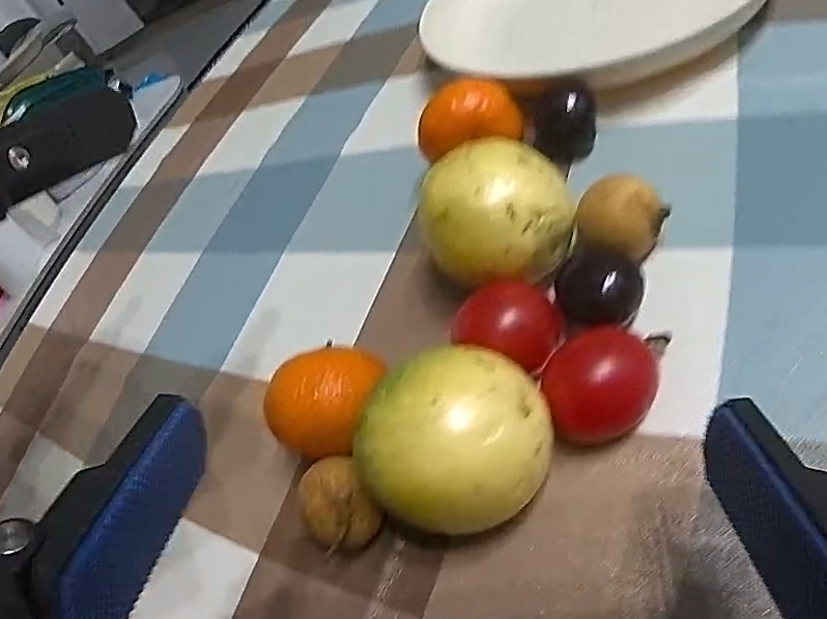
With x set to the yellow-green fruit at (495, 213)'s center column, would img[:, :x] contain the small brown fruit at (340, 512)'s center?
Yes
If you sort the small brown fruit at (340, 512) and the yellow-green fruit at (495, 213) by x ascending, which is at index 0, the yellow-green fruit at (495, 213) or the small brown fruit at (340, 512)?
The small brown fruit
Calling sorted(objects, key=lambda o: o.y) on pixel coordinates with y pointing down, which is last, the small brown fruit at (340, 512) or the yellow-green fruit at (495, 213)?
The small brown fruit
